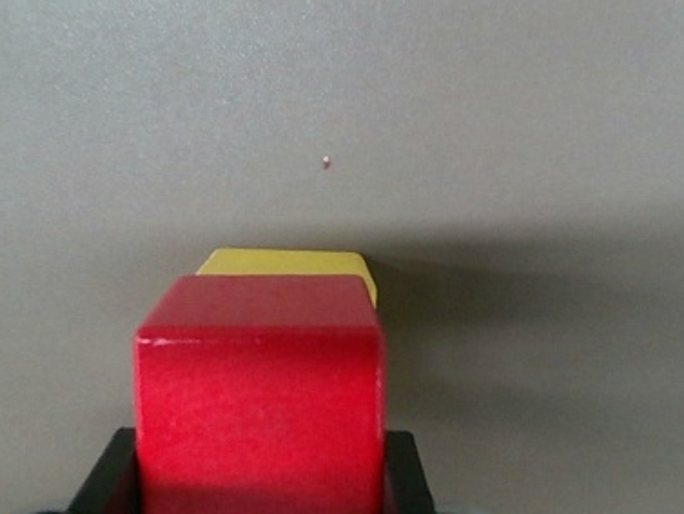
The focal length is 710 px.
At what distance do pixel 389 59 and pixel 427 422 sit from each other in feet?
0.40

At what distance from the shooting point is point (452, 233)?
23.3 centimetres

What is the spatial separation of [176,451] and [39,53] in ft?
0.47

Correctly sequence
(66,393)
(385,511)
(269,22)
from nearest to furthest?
(385,511)
(269,22)
(66,393)

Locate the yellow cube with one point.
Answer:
(285, 269)

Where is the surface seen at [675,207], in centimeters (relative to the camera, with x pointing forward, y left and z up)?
(23.5, -10.9, 1.6)

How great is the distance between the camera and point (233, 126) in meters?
0.22

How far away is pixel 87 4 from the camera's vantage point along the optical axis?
0.21 m

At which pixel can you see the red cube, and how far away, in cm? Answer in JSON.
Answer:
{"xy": [260, 415], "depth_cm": 13.9}

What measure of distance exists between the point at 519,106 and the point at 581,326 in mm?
76

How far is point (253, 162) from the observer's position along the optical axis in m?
0.23

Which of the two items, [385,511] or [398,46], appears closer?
[385,511]

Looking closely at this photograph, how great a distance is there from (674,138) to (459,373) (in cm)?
10.4

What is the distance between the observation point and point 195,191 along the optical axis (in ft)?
0.74

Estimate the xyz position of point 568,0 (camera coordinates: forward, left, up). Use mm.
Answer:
(221, -72, 81)

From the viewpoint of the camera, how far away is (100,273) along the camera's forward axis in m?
0.23

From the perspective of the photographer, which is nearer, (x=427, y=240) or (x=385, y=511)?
(x=385, y=511)

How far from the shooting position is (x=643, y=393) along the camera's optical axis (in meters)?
0.25

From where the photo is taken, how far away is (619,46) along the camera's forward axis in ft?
0.73
